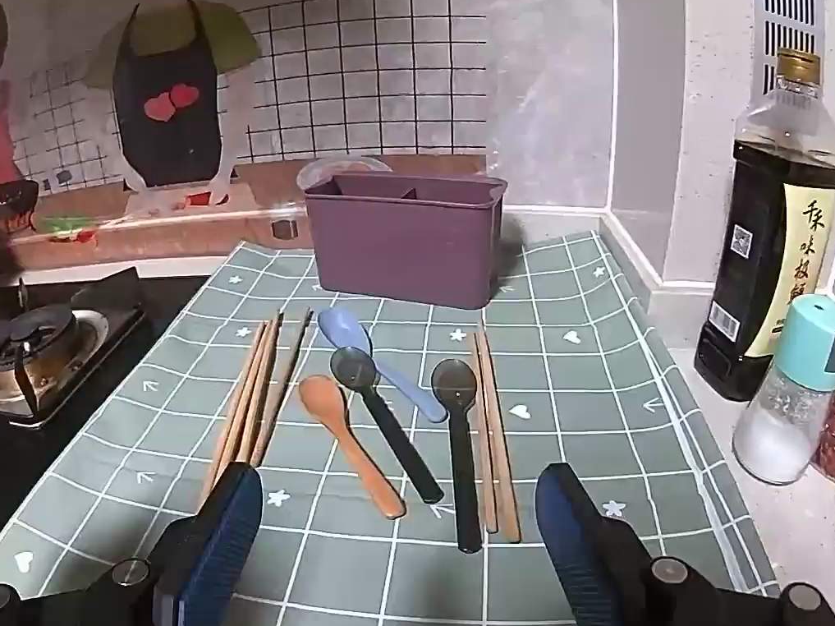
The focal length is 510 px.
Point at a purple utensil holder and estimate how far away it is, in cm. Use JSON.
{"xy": [389, 233], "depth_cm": 45.9}
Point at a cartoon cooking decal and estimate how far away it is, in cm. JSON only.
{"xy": [161, 59], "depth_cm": 51.1}
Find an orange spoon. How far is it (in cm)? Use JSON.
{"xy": [320, 393], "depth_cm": 36.6}
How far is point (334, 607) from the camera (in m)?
0.223
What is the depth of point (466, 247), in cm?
44.0
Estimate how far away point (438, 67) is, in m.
0.493
